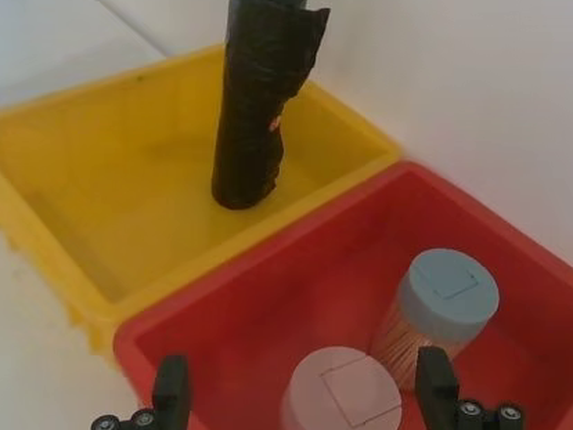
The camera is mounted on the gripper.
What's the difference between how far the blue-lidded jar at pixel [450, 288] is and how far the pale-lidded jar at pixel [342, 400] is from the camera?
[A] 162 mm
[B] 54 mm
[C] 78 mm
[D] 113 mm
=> [B]
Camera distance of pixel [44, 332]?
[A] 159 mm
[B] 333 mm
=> [B]
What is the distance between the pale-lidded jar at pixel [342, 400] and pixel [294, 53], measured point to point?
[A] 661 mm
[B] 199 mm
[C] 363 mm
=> [B]
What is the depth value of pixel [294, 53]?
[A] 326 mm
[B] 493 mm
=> [A]
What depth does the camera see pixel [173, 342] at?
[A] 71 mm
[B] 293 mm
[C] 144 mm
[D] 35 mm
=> [B]
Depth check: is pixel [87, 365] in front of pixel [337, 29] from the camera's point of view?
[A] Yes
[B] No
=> [A]
